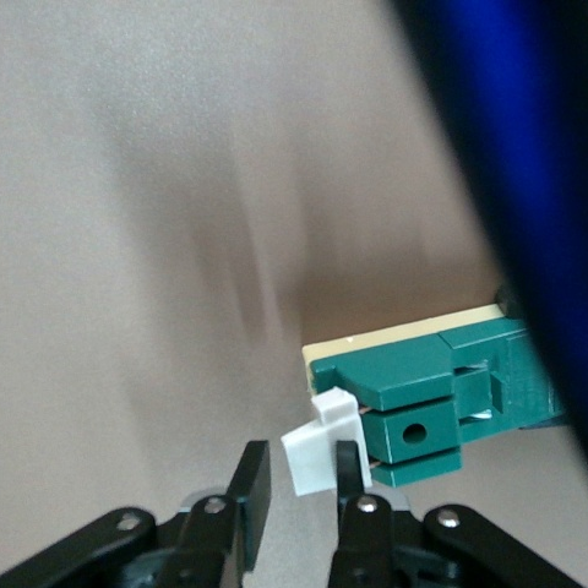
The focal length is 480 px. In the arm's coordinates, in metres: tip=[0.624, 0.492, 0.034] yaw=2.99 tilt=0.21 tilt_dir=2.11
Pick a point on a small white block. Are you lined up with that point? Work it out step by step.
Small white block: pixel (309, 446)
Spot straight below the gripper: (298, 468)
Offset right in the image ≈ 0.004 m
Offset up in the image ≈ 0.012 m
Image right, in the arm's axes = (cos(yaw), sin(yaw)) = (cos(2.99), sin(2.99)) = (-0.989, 0.151)
Image up, in the arm's axes = (-sin(yaw), cos(yaw)) = (-0.151, -0.989)
Move = offset right × image right + offset up × image up = 0.004 × (-0.989, 0.151) + 0.012 × (-0.151, -0.989) = (-0.006, -0.011) m
Target = tip + move = (0.624, 0.492) + (-0.006, -0.011) = (0.618, 0.481) m
Distance to move = √((-0.006)² + (-0.011)²) = 0.013 m
Lined up (within 0.02 m)? 0.013 < 0.02, so yes
